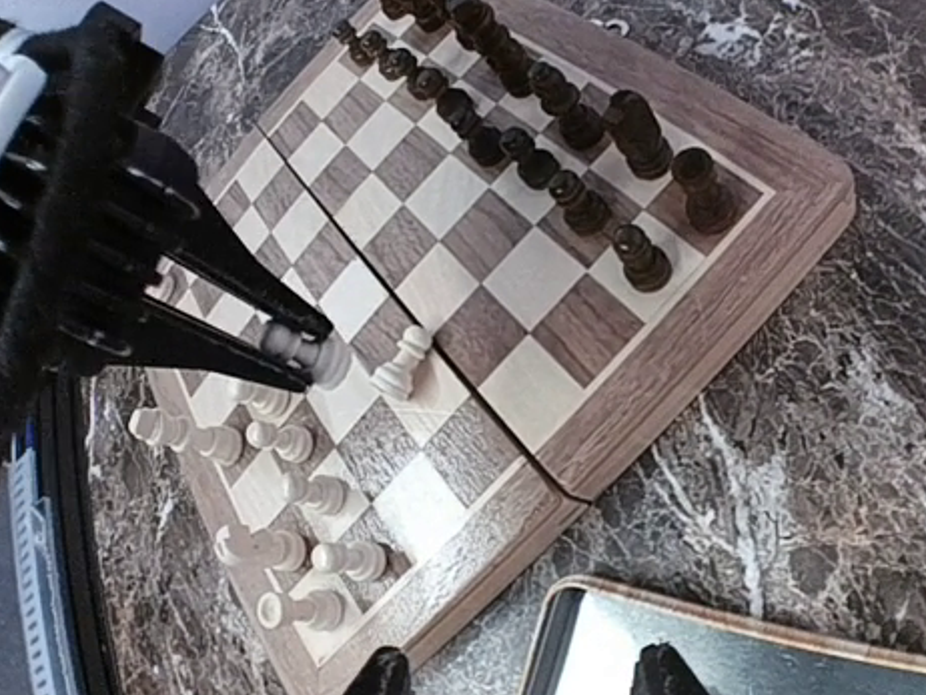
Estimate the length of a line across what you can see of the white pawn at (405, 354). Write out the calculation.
True span: about 2.7 cm
Edge pixels: (387, 393), (420, 326)
Span in pixels = sqrt((420 - 387)^2 + (393 - 326)^2) = 75 px
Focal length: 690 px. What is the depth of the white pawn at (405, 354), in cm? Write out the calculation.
Depth = focal length * true span / span in pixels = 690 * 2.7 / 75 = 24.8 cm
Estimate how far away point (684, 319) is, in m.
0.218
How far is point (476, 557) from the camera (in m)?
0.223
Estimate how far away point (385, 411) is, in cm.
26.0
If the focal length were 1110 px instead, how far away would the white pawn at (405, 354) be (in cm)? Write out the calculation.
Depth = focal length * true span / span in pixels = 1110 * 2.7 / 75 = 40.0 cm
